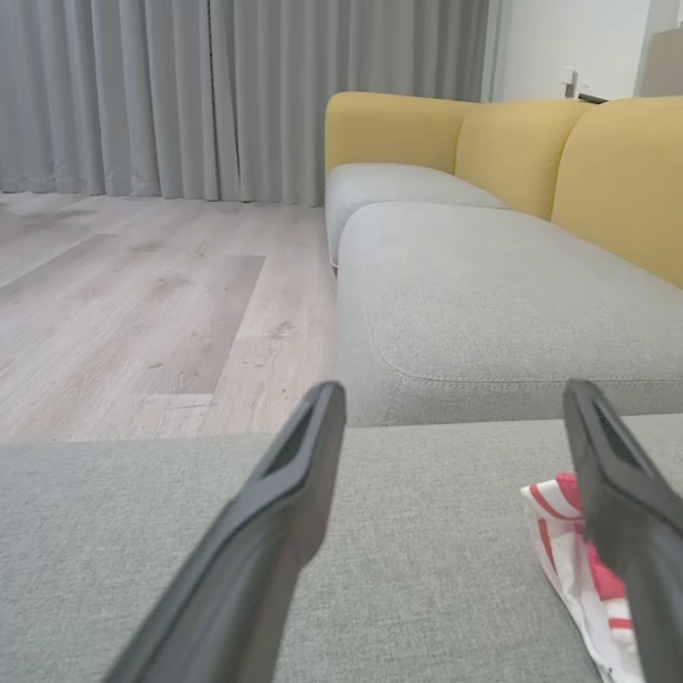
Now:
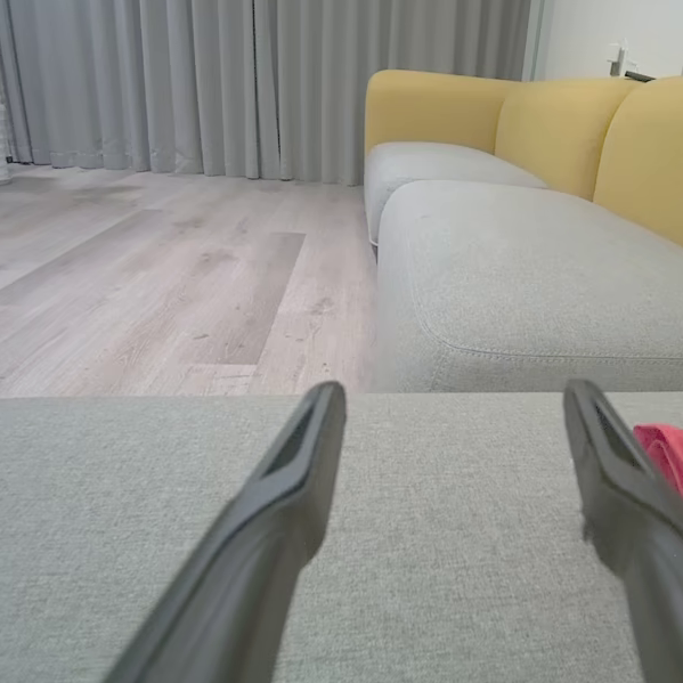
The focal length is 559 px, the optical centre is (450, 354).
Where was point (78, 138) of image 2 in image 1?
[29, 162]
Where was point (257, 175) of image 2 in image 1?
[216, 196]
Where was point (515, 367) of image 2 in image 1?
[469, 395]
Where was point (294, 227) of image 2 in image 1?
[254, 249]
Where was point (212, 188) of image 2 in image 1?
[170, 211]
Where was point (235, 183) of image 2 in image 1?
[193, 205]
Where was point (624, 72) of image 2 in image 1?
[577, 94]
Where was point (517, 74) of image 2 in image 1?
[475, 96]
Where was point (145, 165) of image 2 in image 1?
[99, 189]
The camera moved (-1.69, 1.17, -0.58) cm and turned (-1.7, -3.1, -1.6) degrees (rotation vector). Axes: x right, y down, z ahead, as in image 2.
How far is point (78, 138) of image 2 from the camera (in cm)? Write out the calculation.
Match in image 1: (29, 162)
Lens distortion: too large to triangulate
Depth ≈ 320.8 cm
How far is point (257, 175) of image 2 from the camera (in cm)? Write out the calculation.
Match in image 1: (216, 196)
Lens distortion: small
With the camera's turn undone = (216, 196) rotated by (1.7, 3.1, 1.6) degrees = (254, 175)
Disparity in x = 254 − 257 = -3 px, too small to triangulate
Depth ≈ 345.6 cm
